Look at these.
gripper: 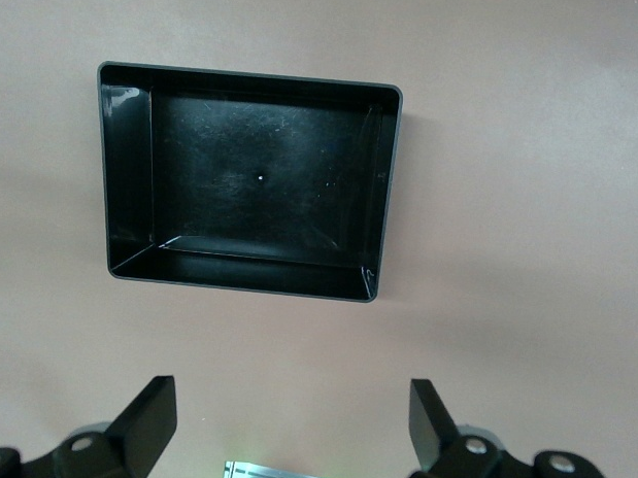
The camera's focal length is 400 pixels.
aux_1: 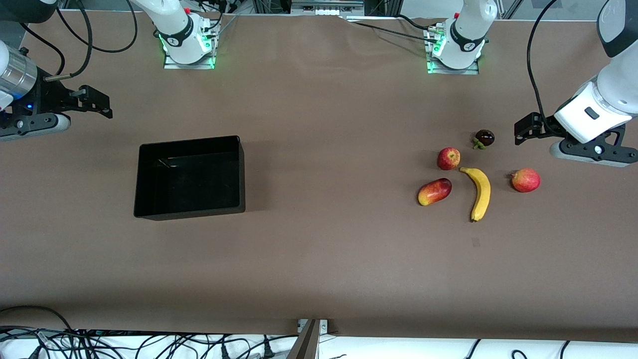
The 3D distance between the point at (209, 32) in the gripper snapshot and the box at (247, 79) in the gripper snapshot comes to 5in.
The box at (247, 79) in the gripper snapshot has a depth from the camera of 17in.
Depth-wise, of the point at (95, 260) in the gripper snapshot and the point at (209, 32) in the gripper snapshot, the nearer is the point at (209, 32) in the gripper snapshot.
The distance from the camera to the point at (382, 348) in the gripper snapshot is 23in.
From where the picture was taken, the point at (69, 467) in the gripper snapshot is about 4in away.
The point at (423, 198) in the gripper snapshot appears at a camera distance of 21in.
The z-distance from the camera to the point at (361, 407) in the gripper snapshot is 24in.
